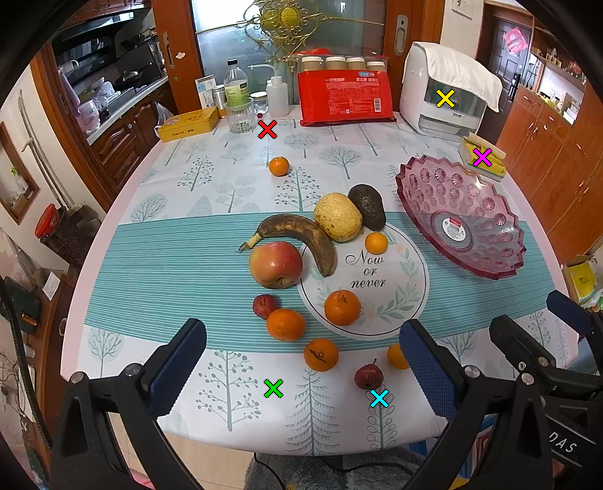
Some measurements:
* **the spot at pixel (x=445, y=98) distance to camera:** 17.5 inches
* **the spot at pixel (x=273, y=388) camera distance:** 9.7 inches
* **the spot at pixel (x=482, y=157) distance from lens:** 17.2 inches
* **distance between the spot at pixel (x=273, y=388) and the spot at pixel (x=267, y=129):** 23.6 inches
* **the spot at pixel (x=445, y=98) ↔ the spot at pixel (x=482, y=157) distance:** 7.8 inches
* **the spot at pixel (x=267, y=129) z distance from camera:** 22.2 inches
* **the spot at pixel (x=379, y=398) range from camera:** 9.2 inches
